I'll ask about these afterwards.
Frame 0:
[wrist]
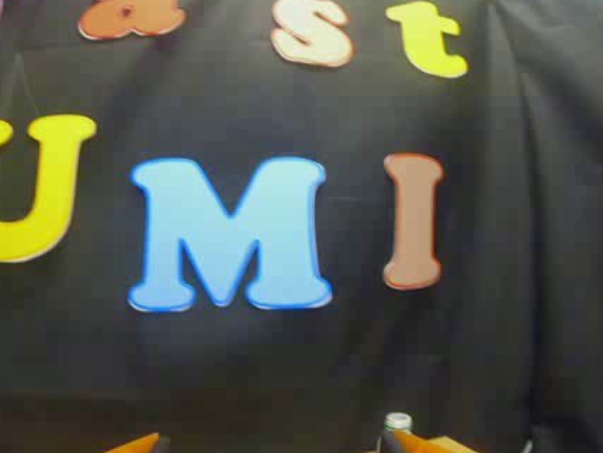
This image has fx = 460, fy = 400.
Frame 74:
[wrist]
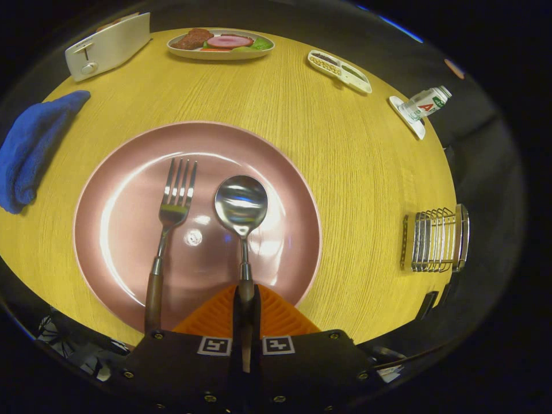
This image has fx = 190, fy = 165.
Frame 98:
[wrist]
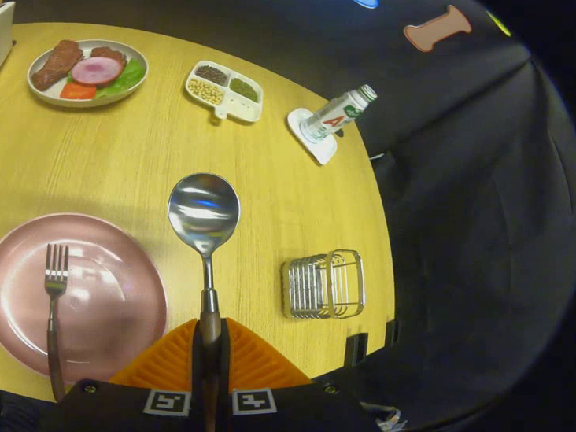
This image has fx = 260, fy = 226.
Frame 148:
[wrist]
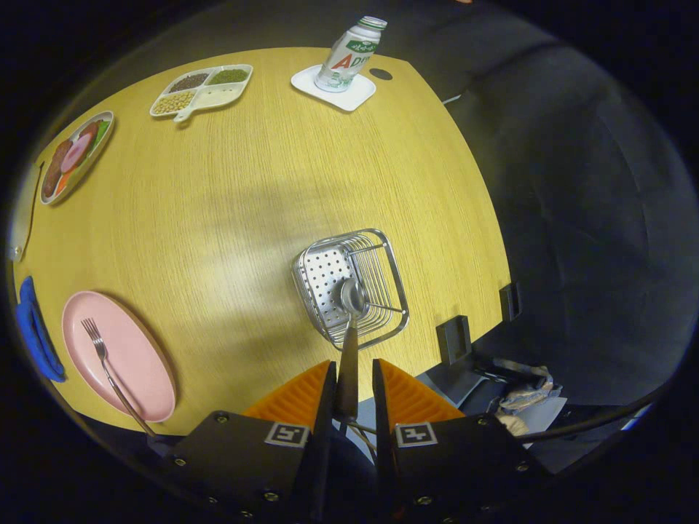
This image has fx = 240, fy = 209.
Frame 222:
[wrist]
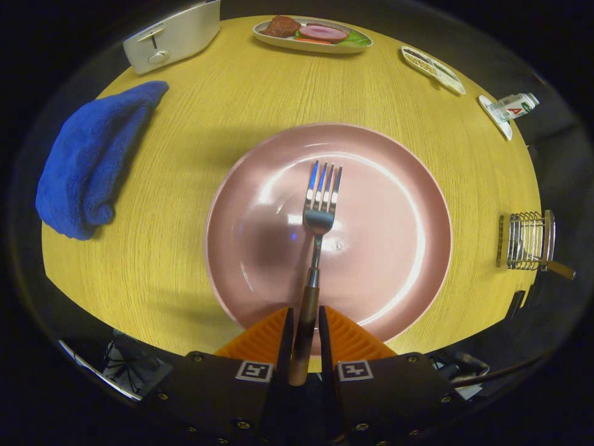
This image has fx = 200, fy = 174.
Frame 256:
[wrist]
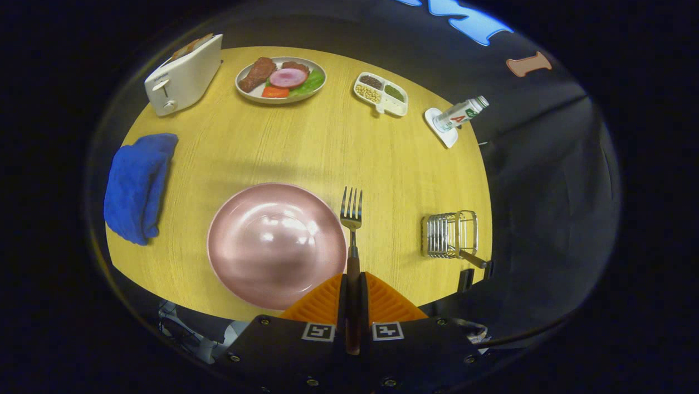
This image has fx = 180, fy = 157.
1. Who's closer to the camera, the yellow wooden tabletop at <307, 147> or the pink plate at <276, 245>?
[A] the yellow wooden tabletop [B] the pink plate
B
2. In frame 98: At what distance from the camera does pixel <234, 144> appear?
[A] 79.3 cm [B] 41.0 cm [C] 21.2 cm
B
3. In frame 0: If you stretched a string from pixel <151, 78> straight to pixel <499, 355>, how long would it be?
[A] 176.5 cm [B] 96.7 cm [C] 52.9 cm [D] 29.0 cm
B
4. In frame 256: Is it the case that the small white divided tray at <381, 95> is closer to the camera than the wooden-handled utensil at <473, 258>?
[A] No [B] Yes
A
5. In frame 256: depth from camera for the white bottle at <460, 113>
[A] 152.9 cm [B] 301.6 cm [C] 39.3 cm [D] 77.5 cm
C
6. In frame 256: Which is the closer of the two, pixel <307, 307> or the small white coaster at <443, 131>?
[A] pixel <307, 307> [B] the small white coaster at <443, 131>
A
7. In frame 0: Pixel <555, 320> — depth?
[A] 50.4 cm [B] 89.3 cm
B
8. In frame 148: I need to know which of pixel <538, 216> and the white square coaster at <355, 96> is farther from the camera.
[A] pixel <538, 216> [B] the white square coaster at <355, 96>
A
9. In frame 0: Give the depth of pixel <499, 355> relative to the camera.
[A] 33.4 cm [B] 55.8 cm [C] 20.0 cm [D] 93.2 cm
D
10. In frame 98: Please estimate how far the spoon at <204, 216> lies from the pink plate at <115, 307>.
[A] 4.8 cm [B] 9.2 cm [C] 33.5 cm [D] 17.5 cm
D
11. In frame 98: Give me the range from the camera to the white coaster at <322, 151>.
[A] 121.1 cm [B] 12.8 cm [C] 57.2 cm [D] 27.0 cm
C
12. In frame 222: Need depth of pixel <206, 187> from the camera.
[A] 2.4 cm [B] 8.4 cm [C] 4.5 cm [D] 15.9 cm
D
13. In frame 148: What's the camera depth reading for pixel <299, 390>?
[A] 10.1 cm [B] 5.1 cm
A
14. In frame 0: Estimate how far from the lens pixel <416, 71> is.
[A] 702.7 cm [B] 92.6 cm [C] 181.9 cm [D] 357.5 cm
B
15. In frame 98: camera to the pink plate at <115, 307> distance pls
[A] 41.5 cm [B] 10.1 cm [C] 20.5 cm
C
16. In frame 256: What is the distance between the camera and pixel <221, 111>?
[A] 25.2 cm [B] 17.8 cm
A
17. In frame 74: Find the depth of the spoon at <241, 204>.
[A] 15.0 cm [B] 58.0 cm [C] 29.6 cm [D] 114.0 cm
A
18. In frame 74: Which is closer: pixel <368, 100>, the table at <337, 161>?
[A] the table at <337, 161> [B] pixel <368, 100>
A
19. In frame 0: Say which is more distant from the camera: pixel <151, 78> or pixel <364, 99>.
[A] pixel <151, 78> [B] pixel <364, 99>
B
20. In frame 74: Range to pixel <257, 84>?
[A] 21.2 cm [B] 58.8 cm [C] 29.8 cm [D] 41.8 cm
A
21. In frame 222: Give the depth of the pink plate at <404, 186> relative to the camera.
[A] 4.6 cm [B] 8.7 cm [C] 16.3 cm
C
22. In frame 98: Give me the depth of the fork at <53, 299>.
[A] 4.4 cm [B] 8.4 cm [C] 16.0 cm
C
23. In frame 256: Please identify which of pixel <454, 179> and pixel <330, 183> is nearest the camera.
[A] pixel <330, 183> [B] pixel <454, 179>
A
